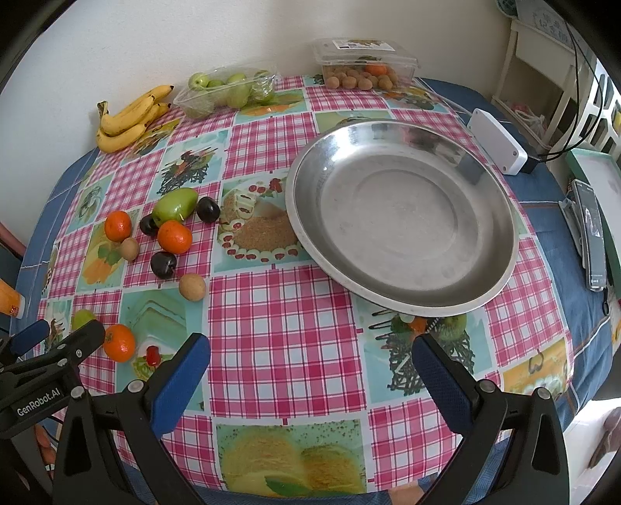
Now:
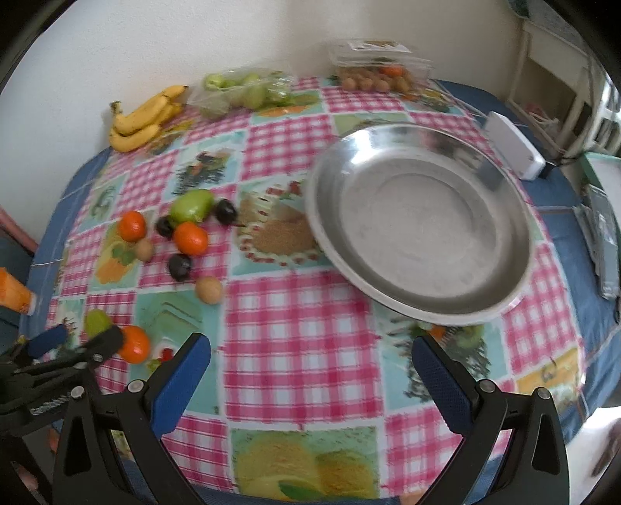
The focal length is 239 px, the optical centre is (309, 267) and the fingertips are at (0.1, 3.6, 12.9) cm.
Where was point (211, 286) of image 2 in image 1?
[194, 283]
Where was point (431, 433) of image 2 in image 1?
[417, 427]
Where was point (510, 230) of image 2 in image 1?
[492, 224]
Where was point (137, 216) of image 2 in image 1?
[123, 216]
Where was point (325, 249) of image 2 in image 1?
[305, 245]
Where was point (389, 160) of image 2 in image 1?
[370, 156]
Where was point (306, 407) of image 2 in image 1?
[290, 401]
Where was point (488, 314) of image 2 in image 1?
[471, 306]
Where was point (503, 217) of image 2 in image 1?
[485, 211]
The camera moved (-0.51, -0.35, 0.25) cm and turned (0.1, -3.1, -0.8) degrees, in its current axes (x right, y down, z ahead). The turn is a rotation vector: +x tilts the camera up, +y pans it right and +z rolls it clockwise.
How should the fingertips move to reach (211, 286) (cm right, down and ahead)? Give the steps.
In image 1: (194, 283)
Lens distortion: small
Without the rotation = (194, 283) rotated by (-0.1, 3.1, 0.8) degrees = (209, 282)
Parallax in y = 282 - 286 = -4 px, too small to triangulate
Estimated depth ~ 19.0 cm
Right of the camera ~ -8.3 cm
Down from the camera ~ 1.6 cm
From the fingertips = (right, down, depth) - fingertips = (-8.3, 1.6, 19.0) - (0.1, 3.6, 12.9) = (-8.4, -2.0, 6.1) cm
Between the fingers? no
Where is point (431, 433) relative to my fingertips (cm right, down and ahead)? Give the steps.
In image 1: (417, 427)
Lens distortion: too large to triangulate
Estimated depth ~ 13.2 cm
Right of the camera ~ 9.4 cm
Down from the camera ~ 12.8 cm
From the fingertips = (right, down, depth) - fingertips = (9.4, 12.8, 13.2) - (0.1, 3.6, 12.9) = (9.3, 9.2, 0.3) cm
Between the fingers? no
